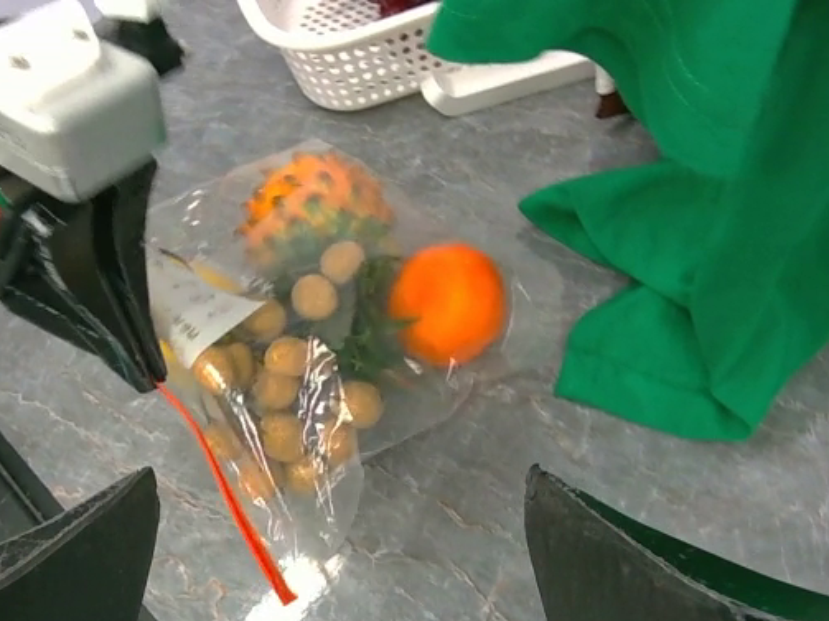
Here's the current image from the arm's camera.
the soft green cloth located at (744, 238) distance from fingertips = 25.7 centimetres.
claw tip to the white label located at (195, 313) distance = 19.3 centimetres.
